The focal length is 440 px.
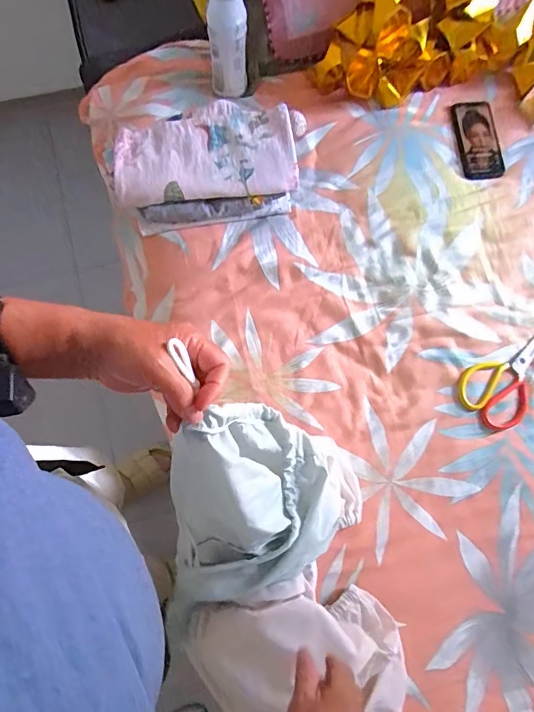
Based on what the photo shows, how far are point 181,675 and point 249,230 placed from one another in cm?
68.9

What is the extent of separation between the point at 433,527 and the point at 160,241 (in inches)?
24.90

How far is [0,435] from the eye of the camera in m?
0.234

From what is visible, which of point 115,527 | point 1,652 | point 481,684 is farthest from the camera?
point 481,684

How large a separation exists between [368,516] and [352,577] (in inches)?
3.67

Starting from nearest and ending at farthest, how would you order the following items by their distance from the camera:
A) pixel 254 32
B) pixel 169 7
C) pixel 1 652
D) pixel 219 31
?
pixel 1 652 < pixel 219 31 < pixel 254 32 < pixel 169 7

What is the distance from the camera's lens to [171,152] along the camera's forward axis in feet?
2.360

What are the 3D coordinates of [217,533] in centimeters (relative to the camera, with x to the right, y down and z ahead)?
(-6.1, 22.0, 51.6)

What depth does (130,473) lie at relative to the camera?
1.161m

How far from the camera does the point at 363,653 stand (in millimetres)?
524

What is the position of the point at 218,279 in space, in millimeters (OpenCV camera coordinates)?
(-82, -121, 743)

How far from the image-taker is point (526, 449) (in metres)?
0.713

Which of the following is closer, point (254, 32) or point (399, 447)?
point (399, 447)

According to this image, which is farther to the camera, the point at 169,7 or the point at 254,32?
the point at 169,7

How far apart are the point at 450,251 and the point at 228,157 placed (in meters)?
0.408

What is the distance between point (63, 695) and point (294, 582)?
16.69 inches

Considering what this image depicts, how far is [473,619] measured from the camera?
2.063ft

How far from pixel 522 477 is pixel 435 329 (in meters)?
0.267

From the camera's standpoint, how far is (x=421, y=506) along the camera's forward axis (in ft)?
2.211

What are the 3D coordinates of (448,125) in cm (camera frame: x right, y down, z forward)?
(32.9, -41.2, 86.0)

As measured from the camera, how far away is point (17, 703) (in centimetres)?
16.3

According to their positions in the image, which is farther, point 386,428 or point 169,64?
point 169,64

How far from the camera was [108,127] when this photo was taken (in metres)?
0.829
